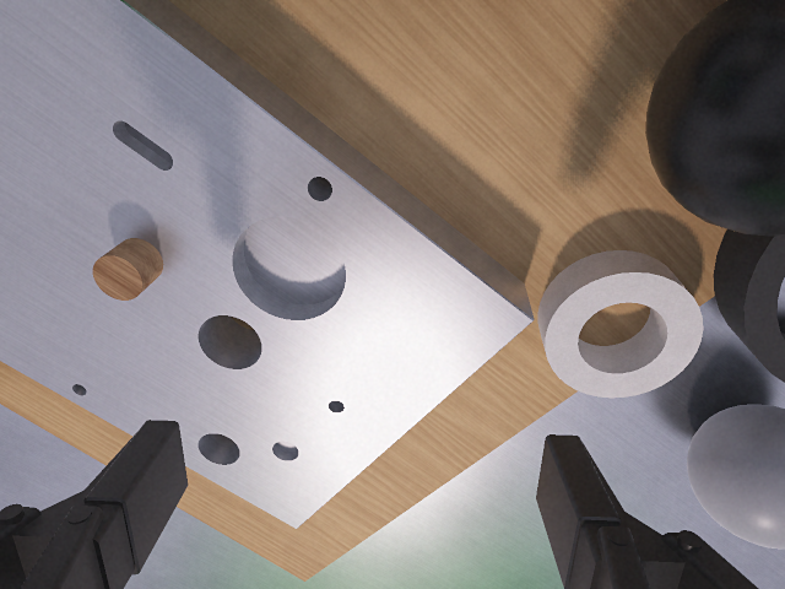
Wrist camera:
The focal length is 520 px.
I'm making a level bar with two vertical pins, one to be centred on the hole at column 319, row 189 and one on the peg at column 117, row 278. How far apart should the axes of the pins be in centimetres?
Approx. 7.4 cm
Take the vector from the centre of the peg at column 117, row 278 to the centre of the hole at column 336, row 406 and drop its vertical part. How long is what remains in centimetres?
Approx. 9.3 cm
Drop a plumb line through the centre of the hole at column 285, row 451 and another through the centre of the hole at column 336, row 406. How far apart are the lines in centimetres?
Approx. 3.6 cm
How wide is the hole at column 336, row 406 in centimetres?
Approx. 0.7 cm
